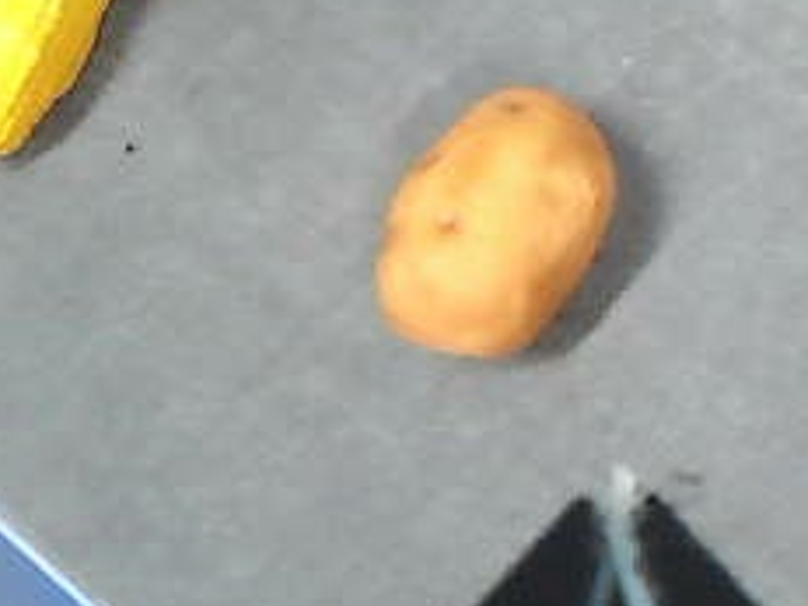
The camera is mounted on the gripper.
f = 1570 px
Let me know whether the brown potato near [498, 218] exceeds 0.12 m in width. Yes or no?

No.

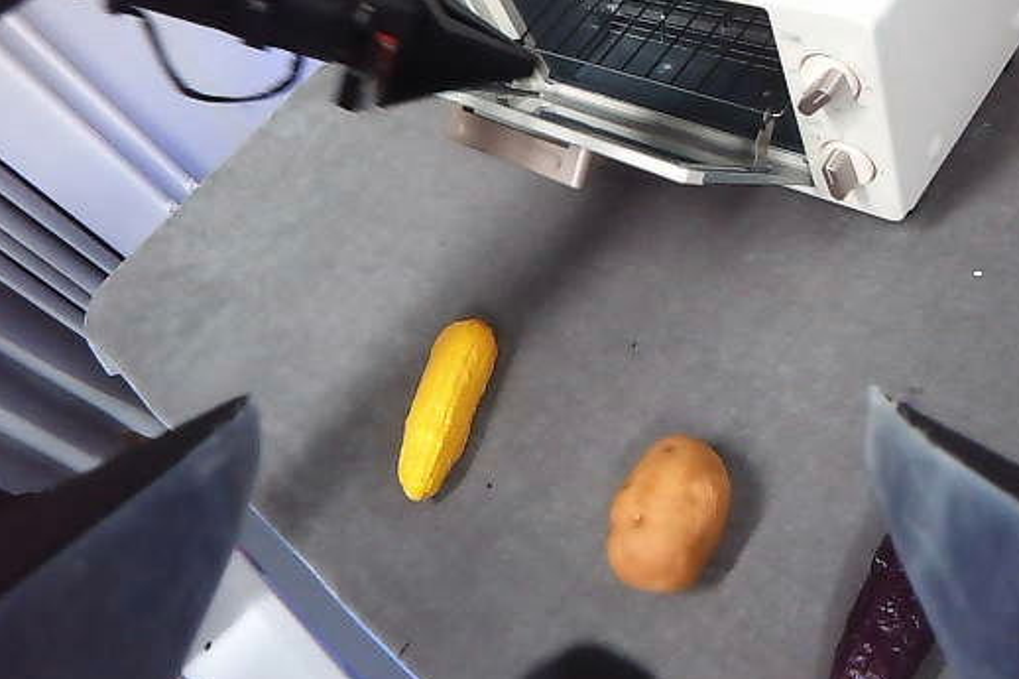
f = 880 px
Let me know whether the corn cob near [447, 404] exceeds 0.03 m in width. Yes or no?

Yes.

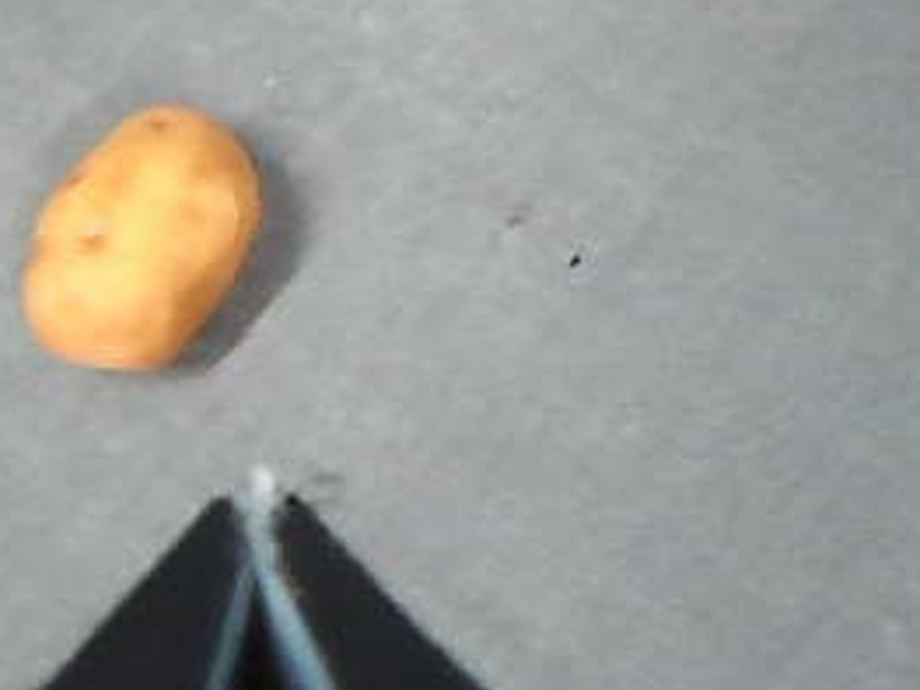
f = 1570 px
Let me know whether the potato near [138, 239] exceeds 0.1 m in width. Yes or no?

No.

